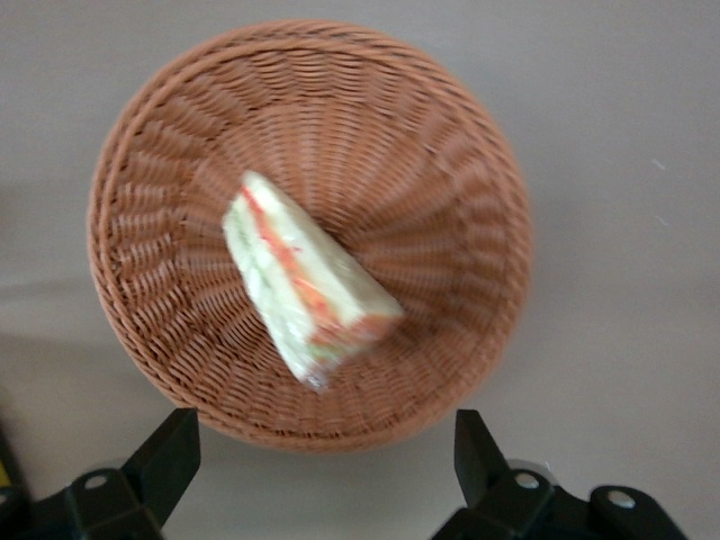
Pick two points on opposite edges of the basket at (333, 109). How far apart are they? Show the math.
Physical span ~ 28.7 cm
Edge pixels: (89, 236), (529, 236)
Apparent span = 529 - 89 = 440 px
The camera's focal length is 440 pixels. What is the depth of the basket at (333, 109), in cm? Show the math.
Depth = focal length * physical span / apparent span = 440 * 28.7 / 440 = 28.7 cm
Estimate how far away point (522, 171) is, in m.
0.322
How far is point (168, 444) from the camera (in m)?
0.124
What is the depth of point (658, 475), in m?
0.403
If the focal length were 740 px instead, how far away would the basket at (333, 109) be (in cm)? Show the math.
Depth = focal length * physical span / apparent span = 740 * 28.7 / 440 = 48.3 cm
